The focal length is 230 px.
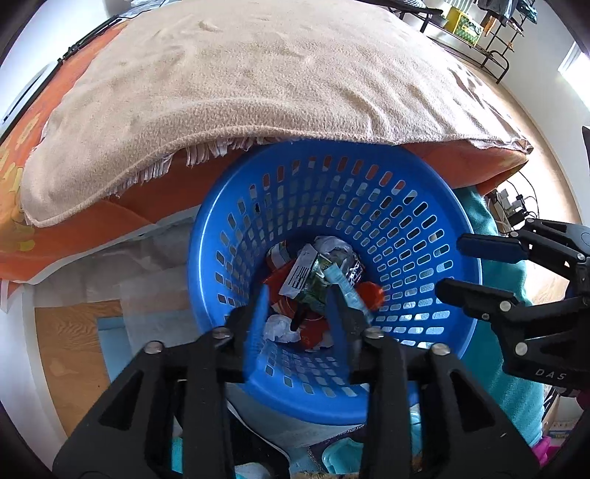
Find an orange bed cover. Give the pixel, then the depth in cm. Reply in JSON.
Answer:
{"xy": [129, 217], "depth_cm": 19.5}

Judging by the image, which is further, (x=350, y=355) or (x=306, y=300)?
(x=306, y=300)

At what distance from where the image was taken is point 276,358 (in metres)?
0.199

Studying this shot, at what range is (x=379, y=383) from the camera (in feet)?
0.167

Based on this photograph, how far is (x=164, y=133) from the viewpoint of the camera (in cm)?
9.8

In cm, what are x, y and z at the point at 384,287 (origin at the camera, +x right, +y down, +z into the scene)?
(13.2, 8.2, 31.4)

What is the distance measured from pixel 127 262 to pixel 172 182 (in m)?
0.291

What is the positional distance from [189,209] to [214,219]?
10.8cm

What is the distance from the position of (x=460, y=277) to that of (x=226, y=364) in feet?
0.678

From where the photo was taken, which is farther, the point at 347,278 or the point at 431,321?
the point at 347,278

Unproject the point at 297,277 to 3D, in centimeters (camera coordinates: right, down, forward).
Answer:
(0.2, 6.1, 30.6)

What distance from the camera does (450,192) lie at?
179 mm

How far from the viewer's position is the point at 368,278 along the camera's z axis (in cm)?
34.9

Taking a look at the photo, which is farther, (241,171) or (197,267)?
(241,171)

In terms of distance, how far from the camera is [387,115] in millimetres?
132

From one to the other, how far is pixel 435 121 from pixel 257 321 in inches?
7.48

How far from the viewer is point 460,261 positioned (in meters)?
0.174

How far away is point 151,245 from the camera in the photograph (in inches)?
14.19

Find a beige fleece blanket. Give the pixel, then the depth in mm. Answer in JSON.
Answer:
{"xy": [258, 73], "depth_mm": 128}
